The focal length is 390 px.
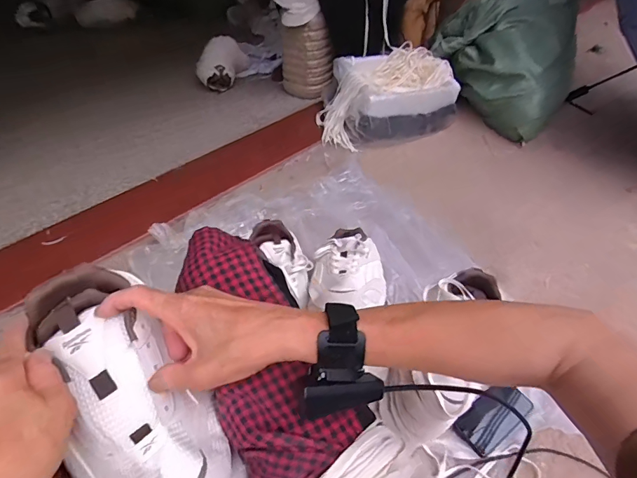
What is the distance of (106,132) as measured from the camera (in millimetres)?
1358

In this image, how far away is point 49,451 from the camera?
246 millimetres

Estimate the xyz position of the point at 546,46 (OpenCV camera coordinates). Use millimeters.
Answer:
(705, -596, 1219)

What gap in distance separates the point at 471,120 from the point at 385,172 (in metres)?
0.37

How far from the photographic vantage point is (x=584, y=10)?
5.889ft

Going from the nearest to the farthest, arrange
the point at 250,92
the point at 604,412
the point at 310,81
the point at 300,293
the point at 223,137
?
the point at 604,412 < the point at 300,293 < the point at 223,137 < the point at 310,81 < the point at 250,92

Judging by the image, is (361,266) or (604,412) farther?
(361,266)

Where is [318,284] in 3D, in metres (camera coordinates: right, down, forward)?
(0.000, 0.092, 0.789)

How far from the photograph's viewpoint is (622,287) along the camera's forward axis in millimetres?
933

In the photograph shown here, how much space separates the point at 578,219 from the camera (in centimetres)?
103.4

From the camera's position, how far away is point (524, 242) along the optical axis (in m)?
1.04

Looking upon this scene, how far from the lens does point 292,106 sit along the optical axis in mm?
1442

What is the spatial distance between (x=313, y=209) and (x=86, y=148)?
2.640 feet

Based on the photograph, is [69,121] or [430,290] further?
[69,121]

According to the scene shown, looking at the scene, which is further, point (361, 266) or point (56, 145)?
point (56, 145)

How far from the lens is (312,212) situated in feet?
3.38

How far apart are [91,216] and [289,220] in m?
0.53

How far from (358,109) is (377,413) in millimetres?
831

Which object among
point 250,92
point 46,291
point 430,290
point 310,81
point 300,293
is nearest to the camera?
point 46,291

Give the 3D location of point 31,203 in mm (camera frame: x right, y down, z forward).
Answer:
(-774, -95, 1059)

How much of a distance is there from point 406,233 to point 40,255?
88.2 centimetres

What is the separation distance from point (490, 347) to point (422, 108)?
107.2cm

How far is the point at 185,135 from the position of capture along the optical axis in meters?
1.29
